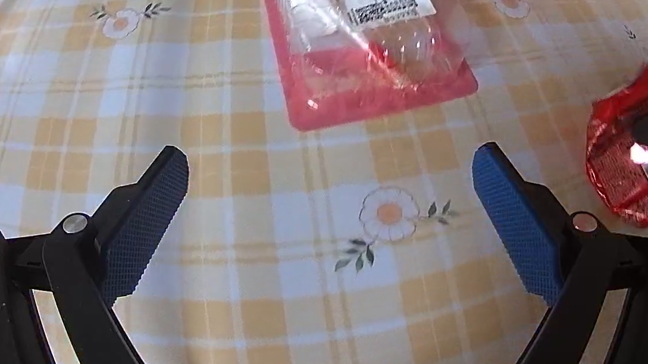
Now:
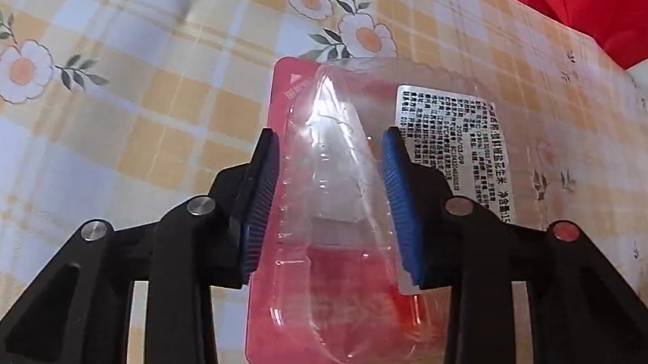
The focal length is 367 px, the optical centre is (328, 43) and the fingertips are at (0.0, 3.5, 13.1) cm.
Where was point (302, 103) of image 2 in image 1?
out of view
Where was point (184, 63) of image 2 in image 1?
out of view
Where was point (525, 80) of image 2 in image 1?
out of view
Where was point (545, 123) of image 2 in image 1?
out of view
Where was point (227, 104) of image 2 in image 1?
out of view
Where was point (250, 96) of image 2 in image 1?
out of view
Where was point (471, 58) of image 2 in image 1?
out of view
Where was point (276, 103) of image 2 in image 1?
out of view
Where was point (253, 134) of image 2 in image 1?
[257, 4]
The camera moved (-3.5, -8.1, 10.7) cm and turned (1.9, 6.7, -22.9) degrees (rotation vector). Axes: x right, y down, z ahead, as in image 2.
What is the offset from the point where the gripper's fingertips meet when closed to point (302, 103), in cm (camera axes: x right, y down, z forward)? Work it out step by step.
Match in image 1: out of view, so can't triangulate
Depth by eye ~ 14.1 cm
Right of the camera = (x - centre x) * depth / focal length = (302 - 328) * 14.1 / 367 = -1.0 cm
Down from the camera = (y - centre y) * depth / focal length = (103 - 43) * 14.1 / 367 = 2.3 cm
From the fingertips = (right, down, depth) - fingertips = (-1.0, 2.3, 14.1) - (0.0, 3.5, 13.1) = (-1.0, -1.2, 1.0) cm
Would closing now pinch that exact spot? maybe
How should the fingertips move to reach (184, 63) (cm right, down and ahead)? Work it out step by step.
Match in image 1: out of view, so can't triangulate
Depth by eye ~ 15.1 cm
Right of the camera ~ -6.2 cm
Down from the camera ~ 0.9 cm
From the fingertips = (right, down, depth) - fingertips = (-6.2, 0.9, 15.1) - (0.0, 3.5, 13.1) = (-6.2, -2.6, 2.0) cm
Would closing now pinch that exact spot? no
